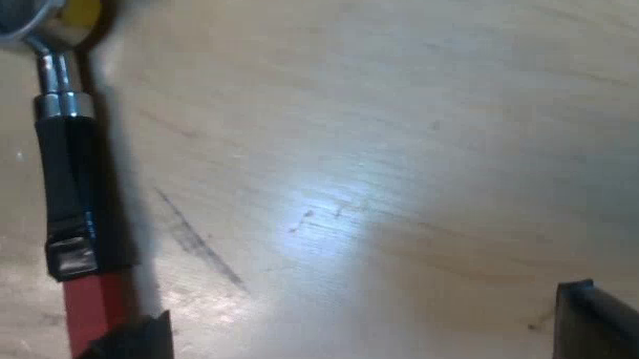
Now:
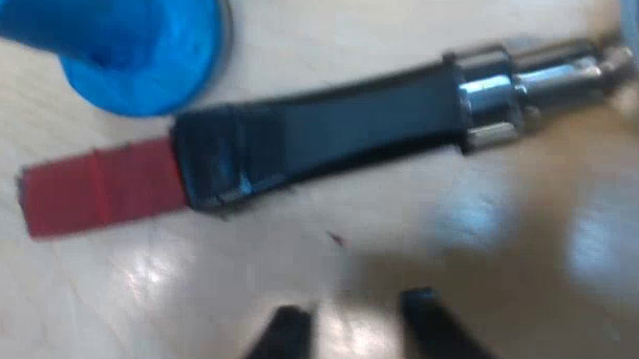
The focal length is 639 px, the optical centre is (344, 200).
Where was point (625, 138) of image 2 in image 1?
[13, 57]
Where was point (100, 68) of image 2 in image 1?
out of view
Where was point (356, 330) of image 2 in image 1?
out of view
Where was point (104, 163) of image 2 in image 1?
out of view
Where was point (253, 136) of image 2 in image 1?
out of view
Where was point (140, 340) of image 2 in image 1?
out of view
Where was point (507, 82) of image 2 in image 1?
out of view
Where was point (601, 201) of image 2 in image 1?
[5, 89]
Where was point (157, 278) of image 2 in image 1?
out of view
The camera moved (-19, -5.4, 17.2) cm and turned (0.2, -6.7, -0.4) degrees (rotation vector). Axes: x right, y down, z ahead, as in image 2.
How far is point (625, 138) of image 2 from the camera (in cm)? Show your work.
Same point in image 1: (13, 57)
Lens distortion: small
With the camera's turn undone = (13, 57) rotated by (-0.2, 6.7, 0.4) degrees = (104, 65)
Parallax in x = 104 - 625 = -521 px
Pixels from centre = 104 - 344 = -240 px
Depth = (focal length * move right - pixels from centre * move ahead) / parallax = (639 * (-19) - (-240) * 17.2) / (-521) = (-12141 - (-4128)) / (-521) = -8013 / (-521) = 15.4 cm
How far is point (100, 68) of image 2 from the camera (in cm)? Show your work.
Same point in image 1: out of view, so can't triangulate
Depth by eye ~ 17.1 cm
